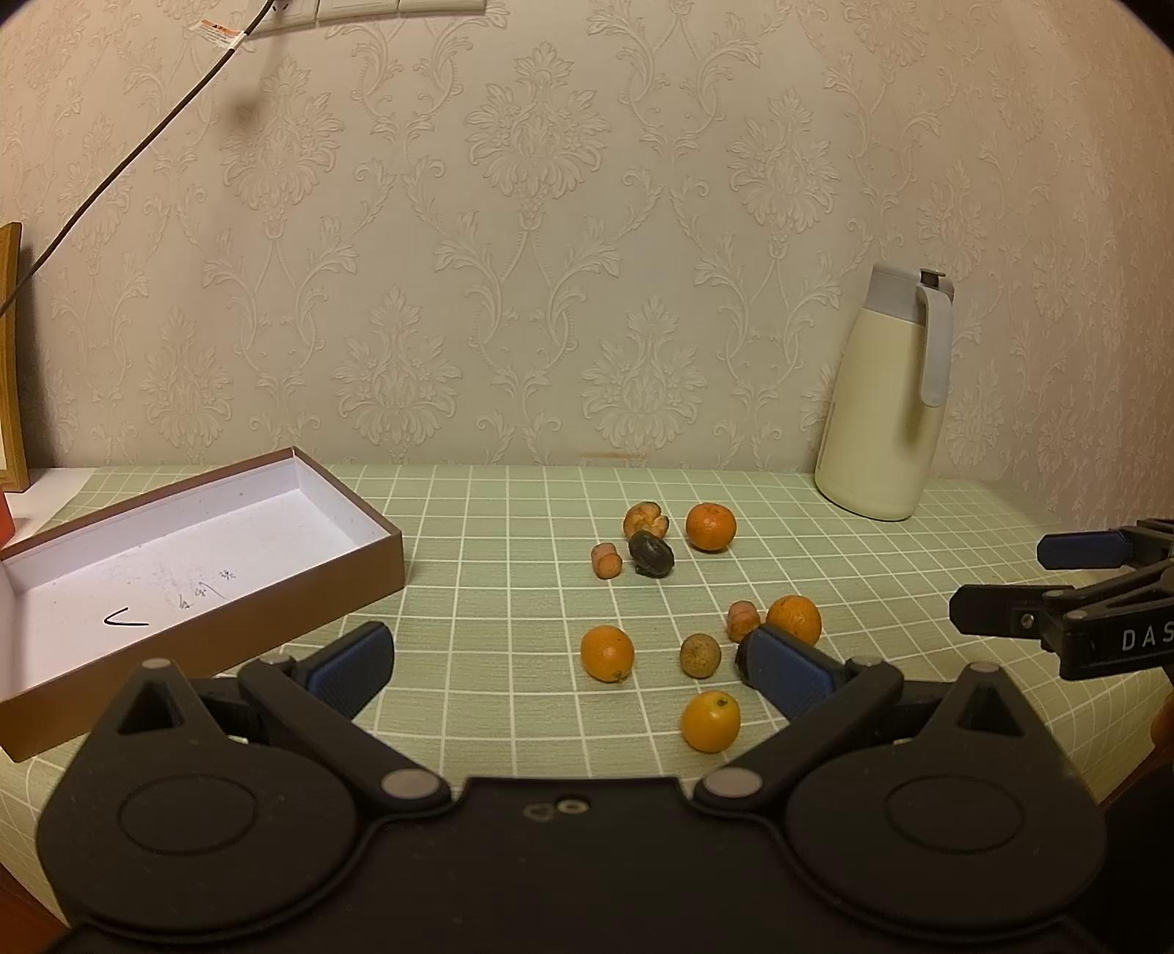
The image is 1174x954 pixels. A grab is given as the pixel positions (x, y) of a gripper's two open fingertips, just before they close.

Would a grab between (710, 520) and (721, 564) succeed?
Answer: Yes

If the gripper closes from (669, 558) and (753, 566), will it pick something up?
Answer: No

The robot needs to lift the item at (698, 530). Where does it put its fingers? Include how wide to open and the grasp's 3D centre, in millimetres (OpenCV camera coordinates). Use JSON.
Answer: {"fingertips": [[668, 537], [748, 547]], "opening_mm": 71, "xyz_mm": [113, 35, 458]}

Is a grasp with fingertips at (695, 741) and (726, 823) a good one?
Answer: No

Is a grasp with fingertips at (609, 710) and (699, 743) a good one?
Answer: No

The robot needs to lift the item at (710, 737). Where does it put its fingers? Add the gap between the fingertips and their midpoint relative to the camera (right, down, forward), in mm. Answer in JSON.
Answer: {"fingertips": [[660, 718], [750, 749]], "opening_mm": 54, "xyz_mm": [72, 128, 277]}

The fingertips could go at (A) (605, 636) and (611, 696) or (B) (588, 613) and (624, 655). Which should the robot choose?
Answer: A

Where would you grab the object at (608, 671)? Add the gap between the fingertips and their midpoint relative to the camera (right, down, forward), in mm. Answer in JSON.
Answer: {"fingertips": [[563, 636], [653, 691]], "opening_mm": 70, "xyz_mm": [19, 99, 326]}

